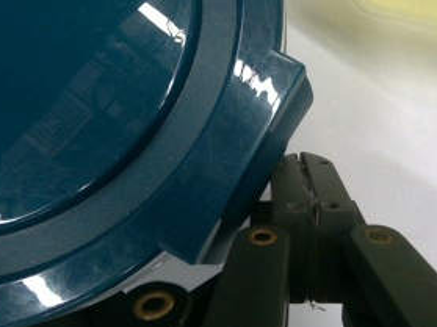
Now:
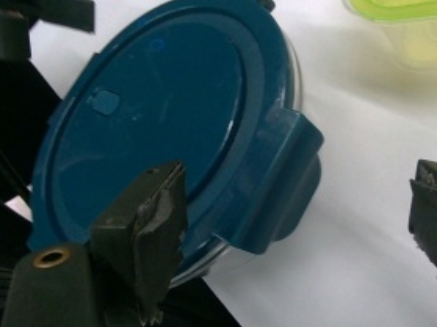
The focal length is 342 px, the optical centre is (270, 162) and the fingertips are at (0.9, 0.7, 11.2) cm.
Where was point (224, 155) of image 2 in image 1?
[164, 116]
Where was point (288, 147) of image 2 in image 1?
[278, 116]
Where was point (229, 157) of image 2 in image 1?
[175, 121]
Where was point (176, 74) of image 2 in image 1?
out of view
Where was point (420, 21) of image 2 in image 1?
out of view
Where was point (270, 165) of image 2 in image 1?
[254, 142]
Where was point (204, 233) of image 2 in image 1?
[141, 244]
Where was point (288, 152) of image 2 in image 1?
[277, 122]
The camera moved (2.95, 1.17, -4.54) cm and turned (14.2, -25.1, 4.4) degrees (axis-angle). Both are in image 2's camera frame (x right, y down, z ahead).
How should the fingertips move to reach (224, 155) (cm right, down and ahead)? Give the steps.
Same point in image 1: (164, 116)
Lens distortion: small
Corrected for the turn = (164, 116) rotated by (-14.2, 25.1, -4.4) degrees = (318, 205)
Parallax in x = 318 - 224 = 94 px
Pixels from centre = 318 - 270 = 48 px
Depth = (focal length * move right - pixels from centre * move ahead) / parallax = (342 * 2.95 - 48 * (-4.54)) / 94 = (1008.9 - (-217.92)) / 94 = 1226.82 / 94 = 13.1 cm
Right of the camera = (x - centre x) * depth / focal length = (224 - 270) * 13.1 / 342 = -1.8 cm
Down from the camera = (y - centre y) * depth / focal length = (155 - 162) * 13.1 / 342 = -0.3 cm
Offset = (right, down, depth) - fingertips = (-1.8, -0.3, 13.1) - (0.9, 0.7, 11.2) = (-2.7, -1.0, 1.9) cm
If I closed now, would that point be between the fingertips? no
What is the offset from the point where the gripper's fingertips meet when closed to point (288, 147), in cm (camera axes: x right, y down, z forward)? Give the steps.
Same point in image 1: (278, 116)
Lens distortion: small
Corrected for the turn = (278, 116) rotated by (-14.2, 25.1, -4.4) degrees = (440, 195)
Parallax in x = 440 - 288 = 152 px
Pixels from centre = 440 - 270 = 170 px
Depth = (focal length * move right - pixels from centre * move ahead) / parallax = (342 * 2.95 - 170 * (-4.54)) / 152 = (1008.9 - (-771.8)) / 152 = 1780.7 / 152 = 11.7 cm
Right of the camera = (x - centre x) * depth / focal length = (288 - 270) * 11.7 / 342 = 0.6 cm
Down from the camera = (y - centre y) * depth / focal length = (147 - 162) * 11.7 / 342 = -0.5 cm
Offset = (right, down, depth) - fingertips = (0.6, -0.5, 11.7) - (0.9, 0.7, 11.2) = (-0.3, -1.2, 0.5) cm
If I closed now, would that point be between the fingertips? maybe
